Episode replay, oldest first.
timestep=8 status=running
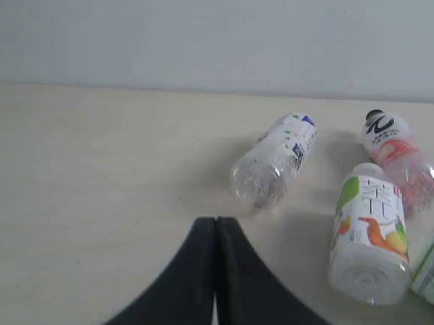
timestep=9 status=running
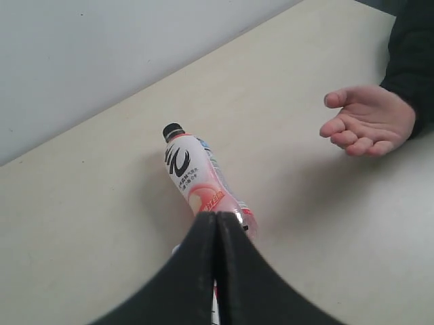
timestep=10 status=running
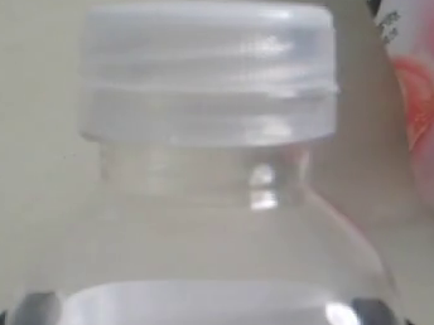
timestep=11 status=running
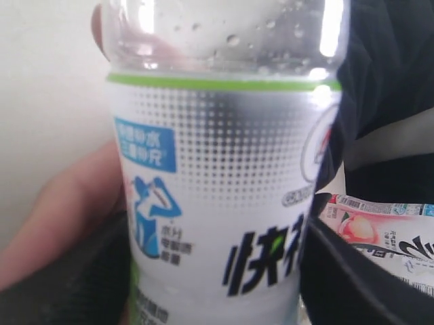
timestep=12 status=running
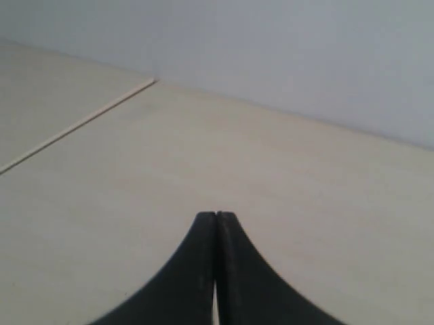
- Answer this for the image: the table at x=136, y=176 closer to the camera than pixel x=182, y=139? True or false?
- true
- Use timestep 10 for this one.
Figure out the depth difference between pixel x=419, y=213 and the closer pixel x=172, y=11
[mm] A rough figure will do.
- 249 mm
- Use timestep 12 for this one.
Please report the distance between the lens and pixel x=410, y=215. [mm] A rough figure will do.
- 450 mm
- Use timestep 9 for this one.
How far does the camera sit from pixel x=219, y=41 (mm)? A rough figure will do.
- 714 mm
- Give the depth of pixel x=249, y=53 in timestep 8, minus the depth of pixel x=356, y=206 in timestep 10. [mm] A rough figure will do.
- 340 mm
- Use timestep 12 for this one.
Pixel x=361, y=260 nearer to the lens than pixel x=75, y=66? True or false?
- true
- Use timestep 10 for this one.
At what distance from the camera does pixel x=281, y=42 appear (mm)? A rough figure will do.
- 83 mm
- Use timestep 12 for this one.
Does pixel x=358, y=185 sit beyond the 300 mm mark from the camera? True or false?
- true
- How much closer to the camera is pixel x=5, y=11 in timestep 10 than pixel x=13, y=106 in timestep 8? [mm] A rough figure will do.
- 231 mm
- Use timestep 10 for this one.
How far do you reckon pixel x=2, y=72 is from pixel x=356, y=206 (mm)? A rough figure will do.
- 205 mm
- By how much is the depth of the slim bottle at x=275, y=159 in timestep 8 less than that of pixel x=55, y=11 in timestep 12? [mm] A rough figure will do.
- 377 mm
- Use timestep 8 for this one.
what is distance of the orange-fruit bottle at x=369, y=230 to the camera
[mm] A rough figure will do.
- 326 mm
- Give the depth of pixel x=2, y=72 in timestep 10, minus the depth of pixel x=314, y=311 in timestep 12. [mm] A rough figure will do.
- 276 mm
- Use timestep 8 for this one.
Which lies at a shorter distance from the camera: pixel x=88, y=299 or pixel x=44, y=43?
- pixel x=88, y=299
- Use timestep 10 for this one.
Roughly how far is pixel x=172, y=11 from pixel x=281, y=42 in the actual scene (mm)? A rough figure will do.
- 15 mm
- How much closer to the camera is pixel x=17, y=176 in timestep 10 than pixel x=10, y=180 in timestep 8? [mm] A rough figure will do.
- 97 mm
